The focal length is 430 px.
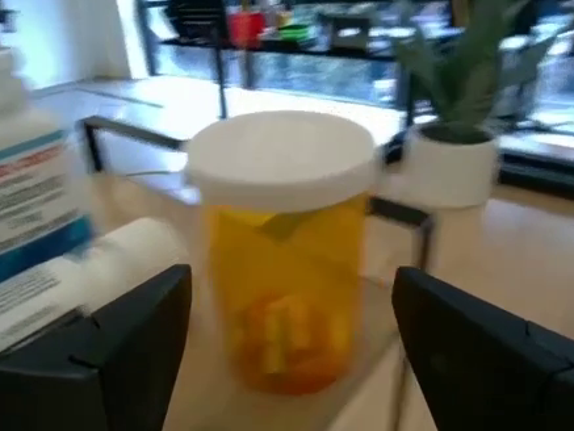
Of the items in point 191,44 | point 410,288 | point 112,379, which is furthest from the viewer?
point 191,44

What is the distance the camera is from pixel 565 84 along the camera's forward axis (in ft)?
10.206

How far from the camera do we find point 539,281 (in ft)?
1.268

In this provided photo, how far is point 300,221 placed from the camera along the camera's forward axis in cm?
9.5

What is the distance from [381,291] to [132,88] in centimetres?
375.7

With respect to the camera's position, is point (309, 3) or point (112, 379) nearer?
point (112, 379)

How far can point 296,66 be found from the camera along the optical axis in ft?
11.512

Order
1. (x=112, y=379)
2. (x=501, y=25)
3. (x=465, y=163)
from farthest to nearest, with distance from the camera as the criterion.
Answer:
(x=465, y=163), (x=501, y=25), (x=112, y=379)

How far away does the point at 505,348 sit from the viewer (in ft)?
0.228

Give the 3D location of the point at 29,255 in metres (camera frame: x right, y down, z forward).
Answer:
(-0.092, 0.014, 0.145)

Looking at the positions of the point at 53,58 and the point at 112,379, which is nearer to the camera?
the point at 112,379

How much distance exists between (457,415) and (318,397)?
4.6cm

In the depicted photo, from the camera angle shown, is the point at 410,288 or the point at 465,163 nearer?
the point at 410,288

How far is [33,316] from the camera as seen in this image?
100 mm

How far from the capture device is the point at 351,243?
105 mm

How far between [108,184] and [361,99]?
11.178 ft

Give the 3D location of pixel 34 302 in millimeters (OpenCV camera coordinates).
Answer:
(-64, 22, 102)

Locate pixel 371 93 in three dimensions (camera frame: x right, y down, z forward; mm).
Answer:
(656, -960, 3402)

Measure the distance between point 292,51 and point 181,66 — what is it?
70.71 inches

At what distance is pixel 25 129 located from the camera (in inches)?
5.27

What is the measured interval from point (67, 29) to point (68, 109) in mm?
752

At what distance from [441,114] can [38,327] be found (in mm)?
454

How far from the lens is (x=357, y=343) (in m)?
0.135
